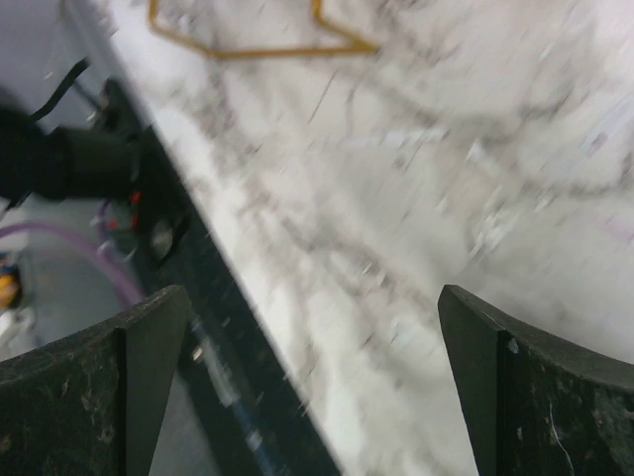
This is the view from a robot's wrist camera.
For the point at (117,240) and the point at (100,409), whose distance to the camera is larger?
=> That would be the point at (117,240).
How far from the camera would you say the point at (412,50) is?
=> 7.8 in or so.
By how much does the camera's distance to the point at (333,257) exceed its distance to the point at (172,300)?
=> Just about 4.1 in.
